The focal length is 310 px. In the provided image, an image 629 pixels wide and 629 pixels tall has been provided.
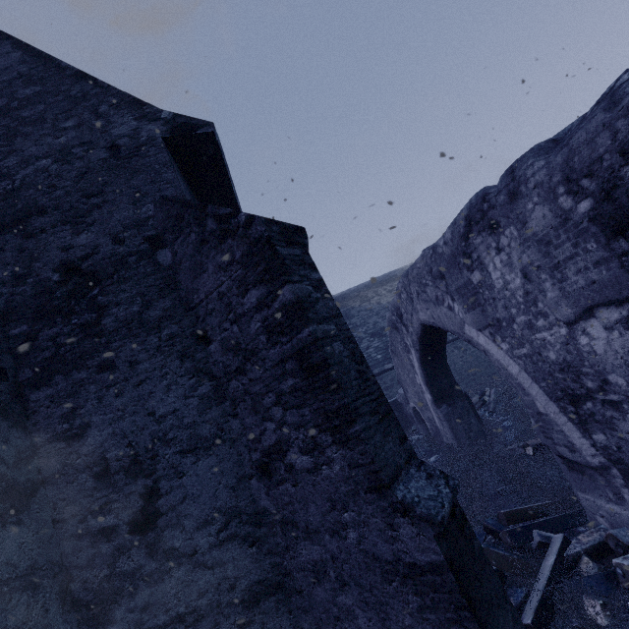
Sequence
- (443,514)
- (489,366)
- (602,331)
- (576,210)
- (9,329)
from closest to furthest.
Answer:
(443,514), (576,210), (602,331), (9,329), (489,366)

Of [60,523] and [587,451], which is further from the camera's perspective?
[587,451]

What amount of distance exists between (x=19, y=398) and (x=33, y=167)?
296 centimetres

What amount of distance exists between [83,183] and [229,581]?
488 centimetres

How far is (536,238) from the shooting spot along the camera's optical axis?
10.2 feet

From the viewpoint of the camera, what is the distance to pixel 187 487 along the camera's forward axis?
322cm

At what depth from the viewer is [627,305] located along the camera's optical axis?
255 cm

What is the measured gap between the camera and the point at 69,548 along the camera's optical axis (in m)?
3.08

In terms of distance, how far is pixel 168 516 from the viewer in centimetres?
315

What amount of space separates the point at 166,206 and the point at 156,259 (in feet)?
2.11

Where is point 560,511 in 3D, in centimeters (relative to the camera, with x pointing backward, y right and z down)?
(-474, 371, 297)

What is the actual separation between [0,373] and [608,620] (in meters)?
6.56

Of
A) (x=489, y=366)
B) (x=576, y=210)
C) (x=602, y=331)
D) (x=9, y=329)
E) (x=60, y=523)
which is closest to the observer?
(x=576, y=210)

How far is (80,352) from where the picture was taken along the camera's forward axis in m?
3.54

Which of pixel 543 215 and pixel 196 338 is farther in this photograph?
pixel 196 338

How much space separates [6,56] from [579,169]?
7.36m

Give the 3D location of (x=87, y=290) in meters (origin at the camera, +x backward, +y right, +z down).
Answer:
(-3.71, -2.67, -0.28)

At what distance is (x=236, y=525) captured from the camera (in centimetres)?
314

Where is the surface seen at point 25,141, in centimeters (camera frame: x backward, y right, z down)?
(-421, -388, -232)

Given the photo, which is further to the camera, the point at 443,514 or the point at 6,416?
the point at 6,416

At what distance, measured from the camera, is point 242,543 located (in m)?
3.10

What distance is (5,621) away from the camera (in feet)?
7.90

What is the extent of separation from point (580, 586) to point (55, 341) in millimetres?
6403
